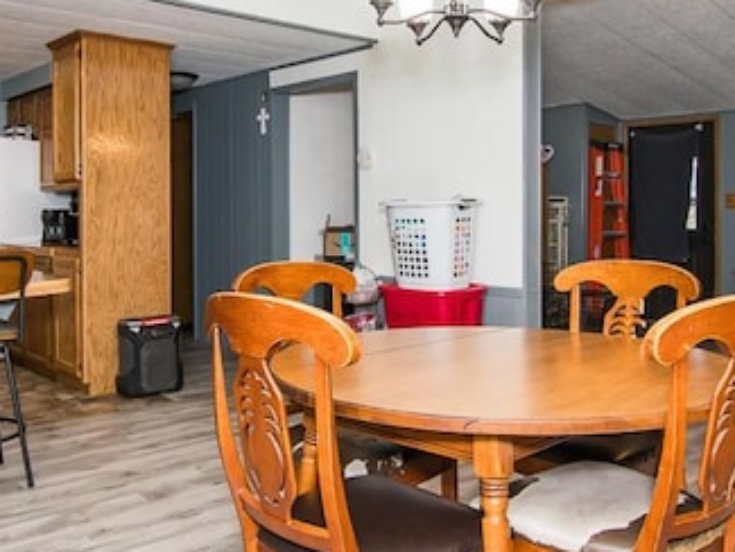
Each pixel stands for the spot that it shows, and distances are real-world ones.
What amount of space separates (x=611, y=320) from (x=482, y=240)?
65.7 inches

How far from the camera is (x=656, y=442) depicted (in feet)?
8.00

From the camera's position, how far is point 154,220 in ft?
17.4

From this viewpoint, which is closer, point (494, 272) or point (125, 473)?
point (125, 473)

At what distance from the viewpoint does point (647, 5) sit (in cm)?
544

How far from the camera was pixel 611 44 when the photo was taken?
623 centimetres

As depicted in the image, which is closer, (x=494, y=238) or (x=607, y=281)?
(x=607, y=281)

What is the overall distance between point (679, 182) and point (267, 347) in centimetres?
744

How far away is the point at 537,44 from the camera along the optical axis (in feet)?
14.2

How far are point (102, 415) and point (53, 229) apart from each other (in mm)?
1504

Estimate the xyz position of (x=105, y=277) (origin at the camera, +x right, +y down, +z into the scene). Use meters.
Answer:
(-1.65, 0.00, 5.10)

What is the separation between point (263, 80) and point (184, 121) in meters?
1.39

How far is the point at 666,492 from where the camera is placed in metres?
1.64

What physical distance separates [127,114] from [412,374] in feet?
12.1

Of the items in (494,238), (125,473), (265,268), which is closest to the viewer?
(265,268)

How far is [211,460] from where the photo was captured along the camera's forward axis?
385 centimetres

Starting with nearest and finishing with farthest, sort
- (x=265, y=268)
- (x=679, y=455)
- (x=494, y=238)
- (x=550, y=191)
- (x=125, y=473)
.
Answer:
1. (x=679, y=455)
2. (x=265, y=268)
3. (x=125, y=473)
4. (x=494, y=238)
5. (x=550, y=191)

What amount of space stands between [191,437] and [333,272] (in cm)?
170

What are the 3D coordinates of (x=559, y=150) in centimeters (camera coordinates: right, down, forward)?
(189, -124, 797)

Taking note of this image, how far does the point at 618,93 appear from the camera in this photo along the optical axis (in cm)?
743

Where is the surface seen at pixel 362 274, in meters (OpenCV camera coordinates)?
(-0.03, -0.01, 5.01)

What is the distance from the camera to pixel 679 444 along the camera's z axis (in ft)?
5.32

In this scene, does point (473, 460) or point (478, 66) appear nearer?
point (473, 460)
